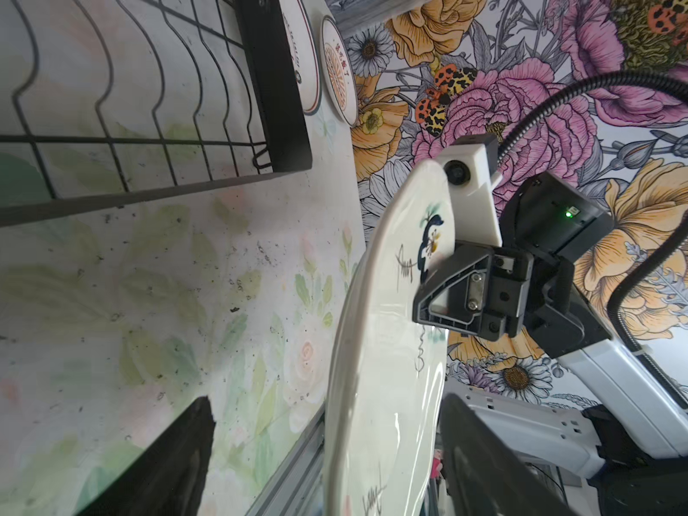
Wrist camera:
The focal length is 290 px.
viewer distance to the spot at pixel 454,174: 226 mm
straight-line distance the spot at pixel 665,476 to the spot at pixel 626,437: 39 mm
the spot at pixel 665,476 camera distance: 344 mm
